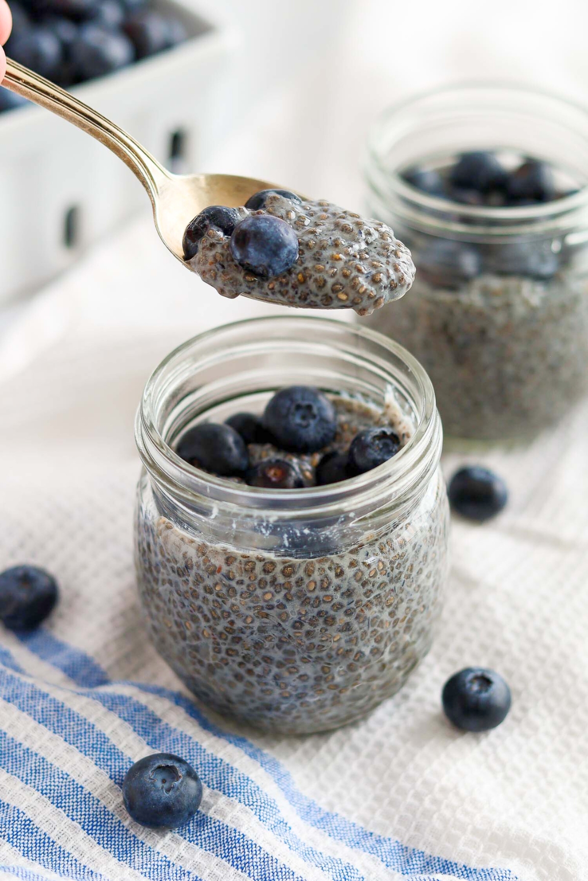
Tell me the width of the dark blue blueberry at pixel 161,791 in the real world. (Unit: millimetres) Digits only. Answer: 16
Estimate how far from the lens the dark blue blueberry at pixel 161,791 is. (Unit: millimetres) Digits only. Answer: 308
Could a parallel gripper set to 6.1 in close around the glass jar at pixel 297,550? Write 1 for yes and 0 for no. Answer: 1
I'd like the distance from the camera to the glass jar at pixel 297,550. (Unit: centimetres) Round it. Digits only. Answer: 30
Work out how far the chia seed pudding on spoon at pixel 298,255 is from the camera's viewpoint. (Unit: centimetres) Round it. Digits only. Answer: 30
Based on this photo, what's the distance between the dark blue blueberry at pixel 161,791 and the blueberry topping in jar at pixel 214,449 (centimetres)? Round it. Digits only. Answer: 7
